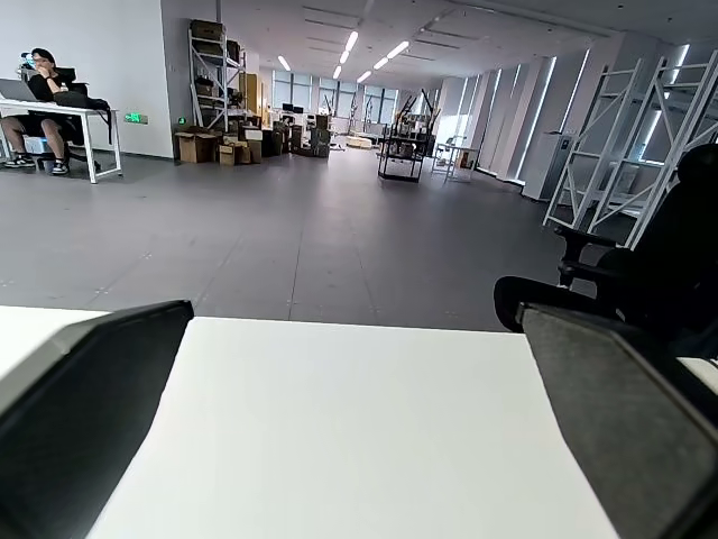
(1) Tell me the distance from the viewpoint to pixel (265, 430). [cm] A rough figure will do.
Solution: 31 cm
(2) Is the separation between pixel (417, 513) and the camera under 20 cm? Yes or no?
Solution: No
(3) Work out how far pixel (235, 337) is from pixel (150, 417). [cm] A rough figure will do.
Solution: 37 cm
